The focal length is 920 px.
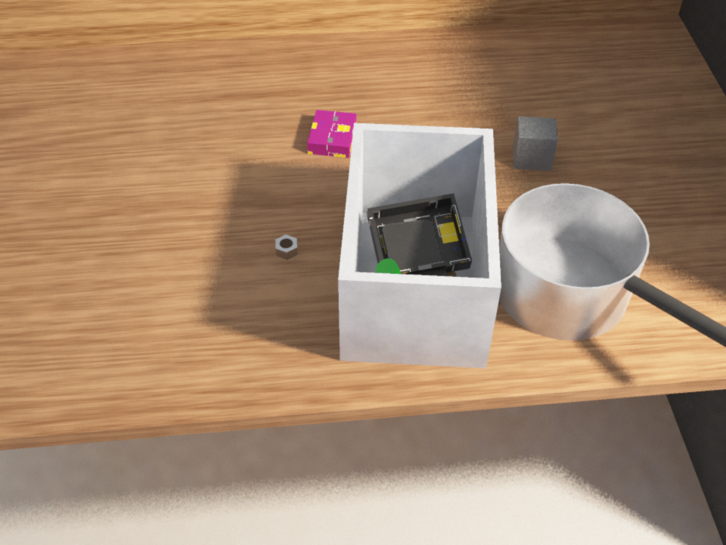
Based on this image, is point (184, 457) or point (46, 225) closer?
point (46, 225)

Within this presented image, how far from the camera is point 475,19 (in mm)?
1784

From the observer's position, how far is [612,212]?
133.2 centimetres

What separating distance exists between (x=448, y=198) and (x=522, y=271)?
161 millimetres

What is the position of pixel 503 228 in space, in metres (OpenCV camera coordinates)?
(0.194, -0.061, 1.273)

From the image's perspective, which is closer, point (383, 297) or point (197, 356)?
point (383, 297)

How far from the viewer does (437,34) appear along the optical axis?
1.774 meters

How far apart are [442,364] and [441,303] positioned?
131mm

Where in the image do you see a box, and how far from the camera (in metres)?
[535,143], 1.479 metres

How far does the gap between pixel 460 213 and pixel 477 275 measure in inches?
6.57

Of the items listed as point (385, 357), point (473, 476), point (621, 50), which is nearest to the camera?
point (385, 357)

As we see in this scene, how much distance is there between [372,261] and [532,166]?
0.335m

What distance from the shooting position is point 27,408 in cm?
121.1

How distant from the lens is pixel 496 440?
194.8 centimetres

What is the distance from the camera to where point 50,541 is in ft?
5.881

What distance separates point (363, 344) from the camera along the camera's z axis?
1.233m

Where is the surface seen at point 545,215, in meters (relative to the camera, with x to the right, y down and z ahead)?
(0.272, -0.085, 1.373)

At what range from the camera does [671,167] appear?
1.528 meters
